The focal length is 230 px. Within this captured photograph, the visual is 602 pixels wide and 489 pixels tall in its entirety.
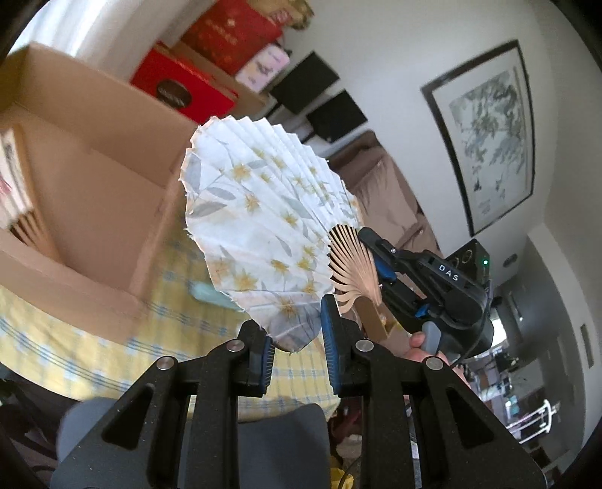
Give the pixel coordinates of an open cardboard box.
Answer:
(94, 180)

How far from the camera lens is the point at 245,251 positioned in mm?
105

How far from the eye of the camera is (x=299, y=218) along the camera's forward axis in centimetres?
15.7

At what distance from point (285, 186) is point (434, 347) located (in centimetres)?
20.1

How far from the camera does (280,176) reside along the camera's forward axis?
16.8 cm

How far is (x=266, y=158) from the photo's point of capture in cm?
16.2

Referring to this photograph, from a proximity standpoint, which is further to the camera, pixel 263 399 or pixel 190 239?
pixel 190 239

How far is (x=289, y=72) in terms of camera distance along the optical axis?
655mm

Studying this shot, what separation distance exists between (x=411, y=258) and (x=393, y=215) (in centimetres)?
109.3

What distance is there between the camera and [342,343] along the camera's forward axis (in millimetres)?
79

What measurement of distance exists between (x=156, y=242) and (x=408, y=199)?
1.41m

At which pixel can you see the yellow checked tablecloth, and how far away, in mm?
(158, 338), 199 mm

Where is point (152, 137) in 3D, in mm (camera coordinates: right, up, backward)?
(-190, 137, -236)

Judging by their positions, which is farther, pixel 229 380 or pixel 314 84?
pixel 314 84

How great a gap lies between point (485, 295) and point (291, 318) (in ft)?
0.62

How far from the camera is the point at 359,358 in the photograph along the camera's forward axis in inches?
2.78

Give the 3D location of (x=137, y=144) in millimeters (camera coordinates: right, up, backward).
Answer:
(-216, 131, -237)

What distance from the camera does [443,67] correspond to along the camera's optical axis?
798 mm

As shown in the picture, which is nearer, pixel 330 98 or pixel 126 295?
pixel 126 295

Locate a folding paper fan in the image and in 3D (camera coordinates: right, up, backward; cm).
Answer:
[259, 210], at (-2.1, 1.7, -12.6)
